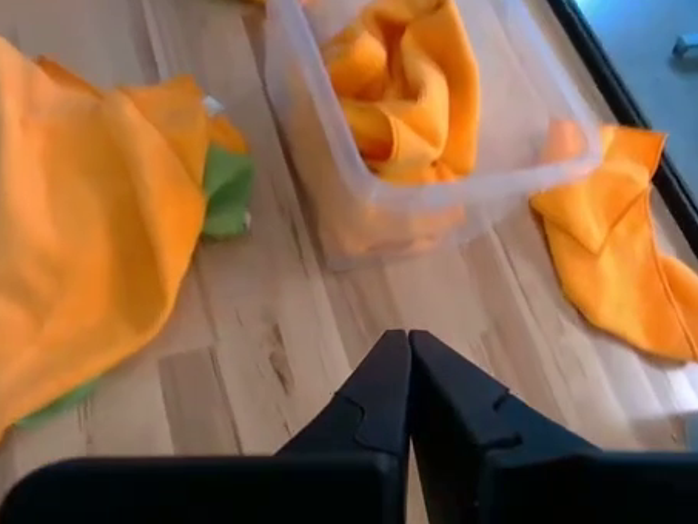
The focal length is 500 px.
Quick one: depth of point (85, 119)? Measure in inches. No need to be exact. around 14 in
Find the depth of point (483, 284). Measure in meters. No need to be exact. around 0.44 m
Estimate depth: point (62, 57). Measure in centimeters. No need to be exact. around 43 cm
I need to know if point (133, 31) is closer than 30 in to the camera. yes
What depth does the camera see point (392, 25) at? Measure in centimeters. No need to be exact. around 38 cm
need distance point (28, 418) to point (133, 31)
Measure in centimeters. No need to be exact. around 34 cm
